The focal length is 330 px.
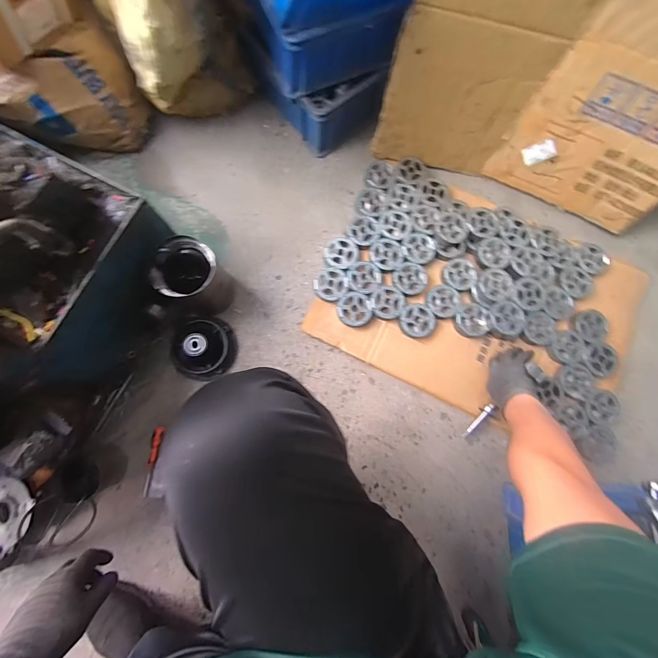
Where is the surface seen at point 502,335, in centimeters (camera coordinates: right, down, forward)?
(40.2, 1.5, 75.7)

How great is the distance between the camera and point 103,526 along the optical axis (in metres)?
0.680

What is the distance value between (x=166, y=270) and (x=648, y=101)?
1008 millimetres

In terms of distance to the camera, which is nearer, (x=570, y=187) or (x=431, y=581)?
(x=431, y=581)

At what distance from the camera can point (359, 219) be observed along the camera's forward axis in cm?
79.2

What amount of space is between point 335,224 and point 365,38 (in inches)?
14.35

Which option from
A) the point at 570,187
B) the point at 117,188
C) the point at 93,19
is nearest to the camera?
the point at 117,188

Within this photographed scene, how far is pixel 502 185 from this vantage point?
2.825ft

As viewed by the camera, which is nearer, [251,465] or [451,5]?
[251,465]

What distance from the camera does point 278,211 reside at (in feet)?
2.710

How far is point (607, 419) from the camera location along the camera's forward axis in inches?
28.28

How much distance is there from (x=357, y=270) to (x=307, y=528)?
56.4cm

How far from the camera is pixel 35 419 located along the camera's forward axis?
2.058 ft

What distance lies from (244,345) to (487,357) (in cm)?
57.5

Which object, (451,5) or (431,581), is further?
(451,5)

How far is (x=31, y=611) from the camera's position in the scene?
0.401 metres

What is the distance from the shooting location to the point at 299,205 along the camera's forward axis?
0.826 m

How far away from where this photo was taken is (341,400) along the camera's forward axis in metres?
0.751

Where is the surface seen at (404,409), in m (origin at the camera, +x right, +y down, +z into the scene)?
(0.177, 0.188, 0.762)

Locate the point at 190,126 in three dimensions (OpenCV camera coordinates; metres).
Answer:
(-0.359, -0.527, 0.847)

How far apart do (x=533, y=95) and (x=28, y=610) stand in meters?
1.211

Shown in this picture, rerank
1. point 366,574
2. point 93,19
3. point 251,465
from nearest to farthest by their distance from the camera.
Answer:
point 251,465, point 366,574, point 93,19

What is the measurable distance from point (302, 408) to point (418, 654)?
0.833 ft
